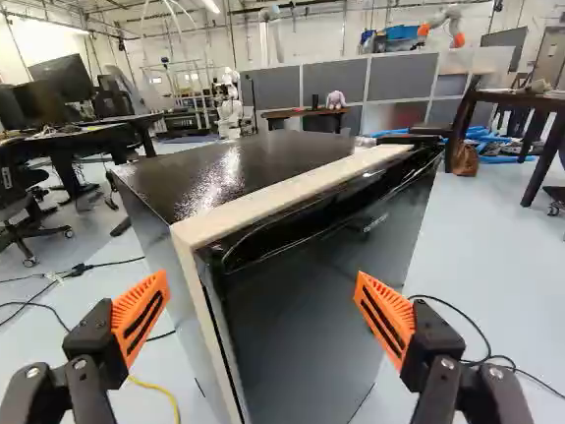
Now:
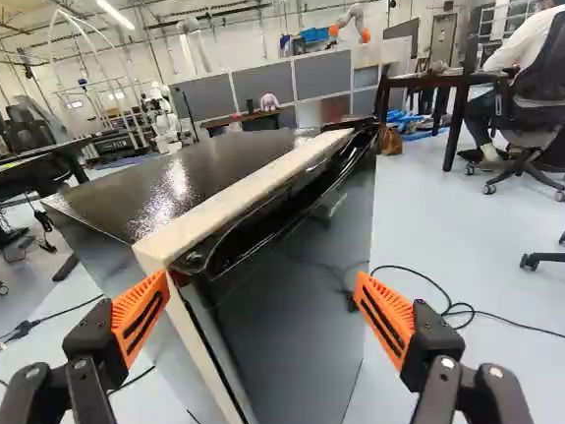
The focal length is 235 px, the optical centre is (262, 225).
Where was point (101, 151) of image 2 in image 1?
[170, 127]
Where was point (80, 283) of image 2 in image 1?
[129, 242]
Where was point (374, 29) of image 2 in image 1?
[471, 33]
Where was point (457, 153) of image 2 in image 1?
[542, 188]
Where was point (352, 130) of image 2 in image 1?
[412, 146]
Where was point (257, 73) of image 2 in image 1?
[330, 68]
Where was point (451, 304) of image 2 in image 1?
[491, 354]
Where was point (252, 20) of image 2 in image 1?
[335, 11]
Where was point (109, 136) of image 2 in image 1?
[179, 114]
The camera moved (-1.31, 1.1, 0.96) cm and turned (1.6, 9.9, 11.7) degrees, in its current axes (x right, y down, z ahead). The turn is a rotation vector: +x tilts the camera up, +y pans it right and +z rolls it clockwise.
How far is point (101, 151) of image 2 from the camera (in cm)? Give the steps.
Match in image 1: (170, 127)
Lens distortion: small
Without the rotation = (170, 127) rotated by (-1.6, -9.9, -11.7) degrees = (101, 152)
Parallax in y = 152 − 151 = 1 px, too small to triangulate
Depth by eye ≈ 511.5 cm
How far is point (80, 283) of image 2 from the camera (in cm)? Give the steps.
Match in image 1: (129, 242)
Lens distortion: small
Without the rotation = (129, 242) rotated by (-1.6, -9.9, -11.7) degrees = (77, 286)
Parallax in x = 77 − 80 = -3 px, too small to triangulate
Depth by eye ≈ 156.3 cm
